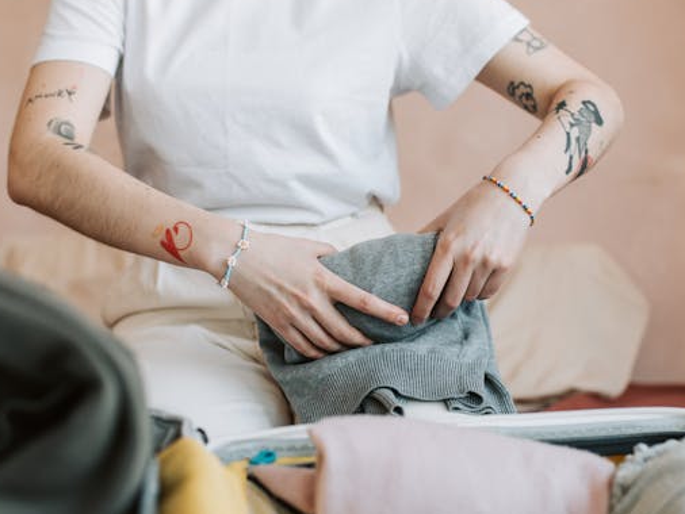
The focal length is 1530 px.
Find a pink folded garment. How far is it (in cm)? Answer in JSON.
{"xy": [444, 486], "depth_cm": 101.3}
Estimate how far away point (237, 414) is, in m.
1.398
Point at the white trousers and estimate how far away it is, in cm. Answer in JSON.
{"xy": [211, 336], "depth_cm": 151.4}
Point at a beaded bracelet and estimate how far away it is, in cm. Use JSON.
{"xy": [234, 256], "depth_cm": 141.7}
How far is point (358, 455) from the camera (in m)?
1.024
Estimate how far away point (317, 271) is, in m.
1.381
